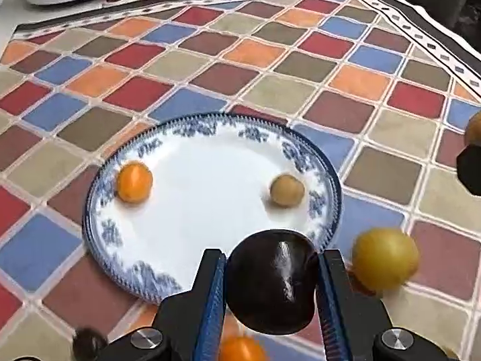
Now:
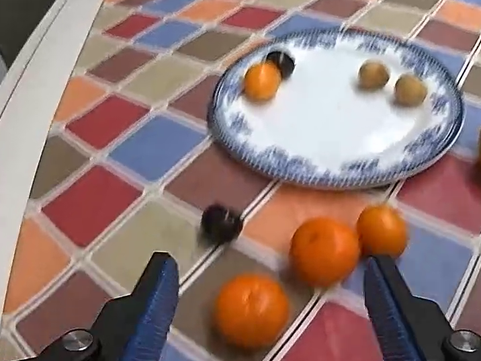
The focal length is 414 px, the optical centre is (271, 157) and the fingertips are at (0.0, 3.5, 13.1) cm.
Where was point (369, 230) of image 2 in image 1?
out of view
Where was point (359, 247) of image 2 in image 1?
out of view
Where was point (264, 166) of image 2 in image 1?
[131, 283]
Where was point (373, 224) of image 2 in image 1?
[233, 356]
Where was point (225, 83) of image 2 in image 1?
[100, 181]
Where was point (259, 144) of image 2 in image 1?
[127, 258]
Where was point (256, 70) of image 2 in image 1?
[128, 170]
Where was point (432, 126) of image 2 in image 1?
[306, 231]
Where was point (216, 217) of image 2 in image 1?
[84, 342]
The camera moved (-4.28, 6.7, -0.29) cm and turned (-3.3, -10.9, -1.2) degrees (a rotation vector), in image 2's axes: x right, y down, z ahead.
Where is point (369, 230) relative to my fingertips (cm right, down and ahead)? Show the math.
In image 1: out of view, so can't triangulate
Depth ≈ 23.7 cm
Right of the camera ≈ 5.8 cm
Down from the camera ≈ 4.3 cm
From the fingertips = (right, down, depth) − fingertips = (5.8, 4.3, 23.7) − (0.0, 3.5, 13.1) = (5.8, 0.8, 10.6) cm
Between the fingers? no
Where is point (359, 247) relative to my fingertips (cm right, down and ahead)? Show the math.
In image 1: out of view, so can't triangulate
Depth ≈ 24.5 cm
Right of the camera ≈ 5.4 cm
Down from the camera ≈ 5.5 cm
From the fingertips = (right, down, depth) − fingertips = (5.4, 5.5, 24.5) − (0.0, 3.5, 13.1) = (5.4, 2.0, 11.4) cm
Between the fingers? no
